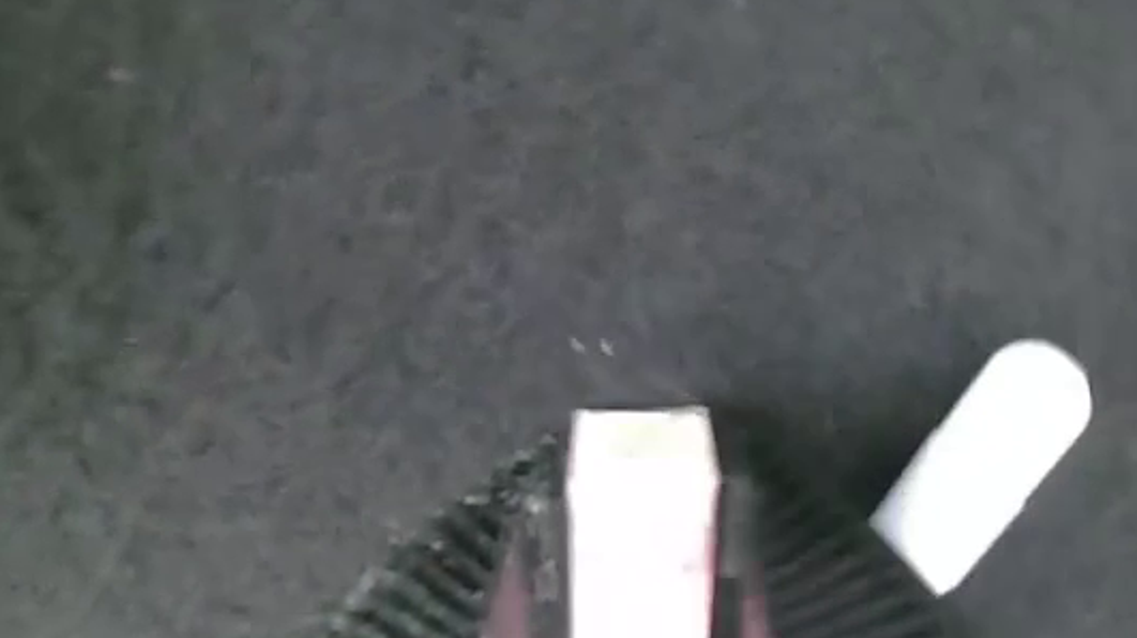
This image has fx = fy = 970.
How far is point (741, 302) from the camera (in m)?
0.11
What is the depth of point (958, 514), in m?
0.12
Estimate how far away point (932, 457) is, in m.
0.12
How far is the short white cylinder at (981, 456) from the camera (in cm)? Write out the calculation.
True span ≈ 1.4 cm
Endpoints: (940, 424), (1031, 495)
Span in pixels = √((1031 − 940)² + (495 − 424)²) = 115 px
Depth = focal length × true span ÷ span in pixels = 970 × 1.4 ÷ 115 = 11.8 cm
